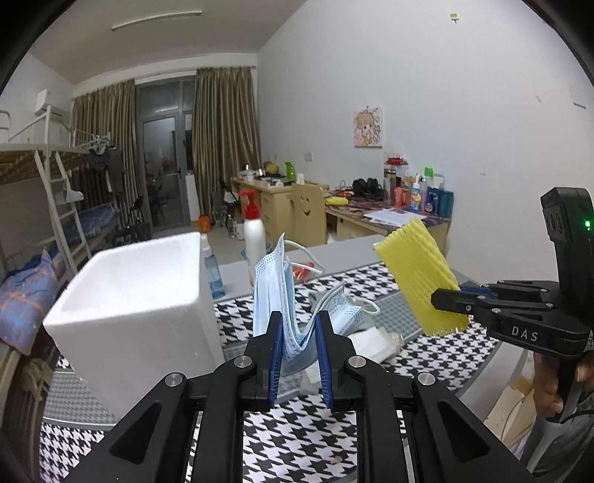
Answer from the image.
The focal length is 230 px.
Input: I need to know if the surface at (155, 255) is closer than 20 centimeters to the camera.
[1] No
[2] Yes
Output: 1
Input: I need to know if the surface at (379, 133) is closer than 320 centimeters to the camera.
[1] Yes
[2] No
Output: 1
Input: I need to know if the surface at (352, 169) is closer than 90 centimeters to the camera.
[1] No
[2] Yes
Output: 1
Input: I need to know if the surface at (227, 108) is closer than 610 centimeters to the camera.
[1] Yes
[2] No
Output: 1
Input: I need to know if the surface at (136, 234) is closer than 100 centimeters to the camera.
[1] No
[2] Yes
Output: 1
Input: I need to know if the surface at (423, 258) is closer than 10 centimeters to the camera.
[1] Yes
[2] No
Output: 2
